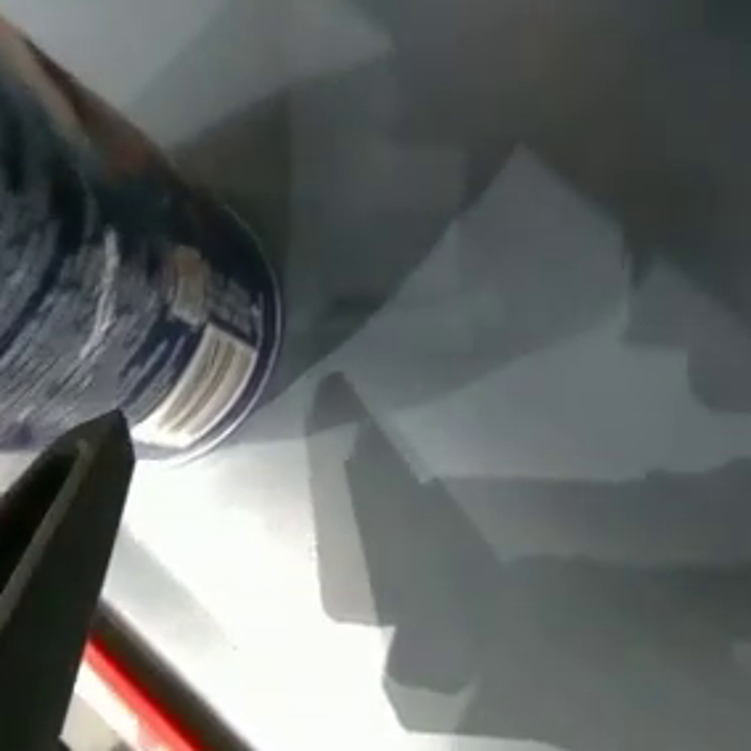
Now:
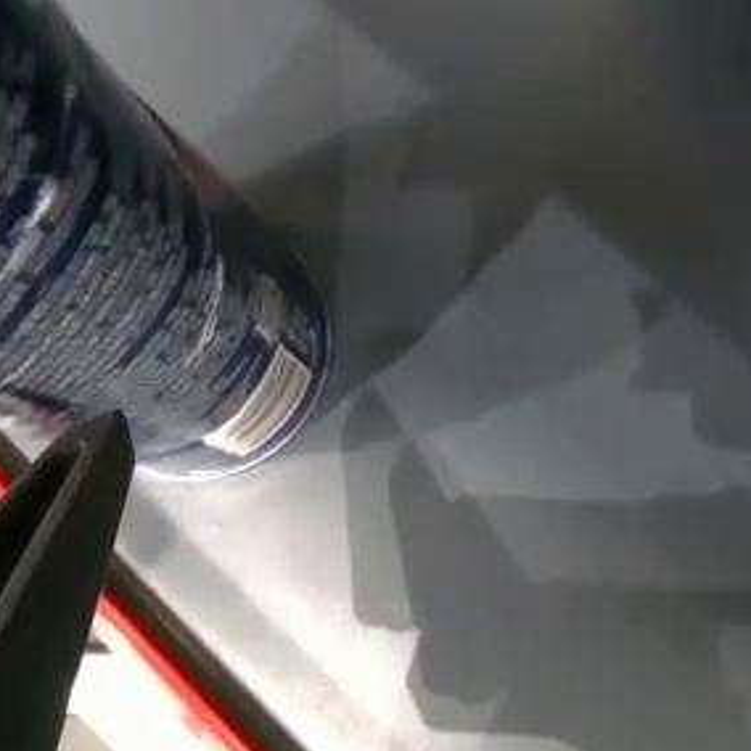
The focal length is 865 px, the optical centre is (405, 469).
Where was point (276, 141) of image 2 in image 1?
[219, 93]
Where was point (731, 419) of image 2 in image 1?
[724, 388]
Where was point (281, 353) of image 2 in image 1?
[212, 333]
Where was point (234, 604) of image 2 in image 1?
[189, 602]
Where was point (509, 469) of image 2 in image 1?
[482, 449]
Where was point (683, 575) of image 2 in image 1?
[674, 559]
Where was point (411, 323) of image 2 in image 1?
[372, 292]
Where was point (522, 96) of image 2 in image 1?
[489, 35]
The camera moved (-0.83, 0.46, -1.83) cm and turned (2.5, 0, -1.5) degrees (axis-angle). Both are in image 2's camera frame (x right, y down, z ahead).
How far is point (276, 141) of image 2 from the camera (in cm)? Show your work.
In image 1: (219, 93)
Lens distortion: small
Corrected for the turn = (219, 93) rotated by (-2.5, 0, 1.5) degrees = (232, 132)
Shift in x = 232 − 276 = -44 px
Pixels from centre = 232 − 405 = -173 px
Depth = (focal length × move right − pixels from centre × move ahead) ÷ shift = (865 × (-0.83) − (-173) × (-1.83)) ÷ (-44) = (-717.95 − 316.59) ÷ (-44) = -1034.54 ÷ (-44) = 23.5 cm
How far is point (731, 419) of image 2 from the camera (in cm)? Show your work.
In image 1: (724, 388)
Lens distortion: small
Corrected for the turn = (724, 388) rotated by (-2.5, 0, 1.5) degrees = (725, 434)
Shift in y = 434 − 419 = 15 px
Pixels from centre = 434 − 469 = -35 px
Depth = (focal length × move down − pixels from centre × move ahead) ÷ shift = (865 × 0.46 − (-35) × (-1.83)) ÷ 15 = (397.9 − 64.05) ÷ 15 = 333.85 ÷ 15 = 22.3 cm
